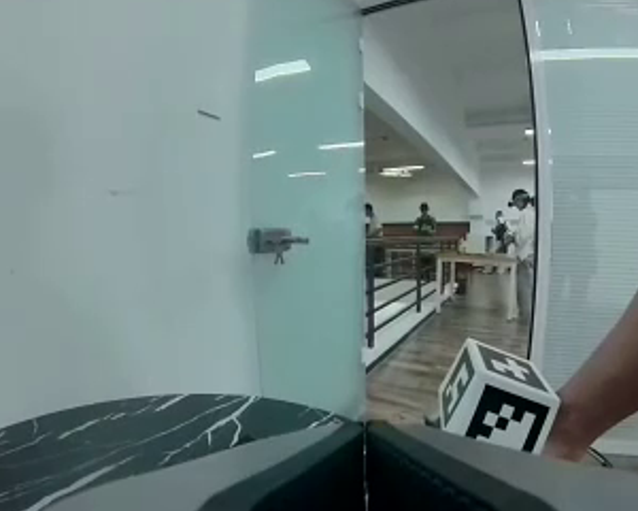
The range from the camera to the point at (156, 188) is 32.9 inches.
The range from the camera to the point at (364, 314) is 67.4 inches.
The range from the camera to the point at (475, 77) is 96.7 inches.
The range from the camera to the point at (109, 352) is 28.8 inches.
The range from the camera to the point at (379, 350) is 108.8 inches.
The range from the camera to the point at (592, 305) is 42.2 inches.
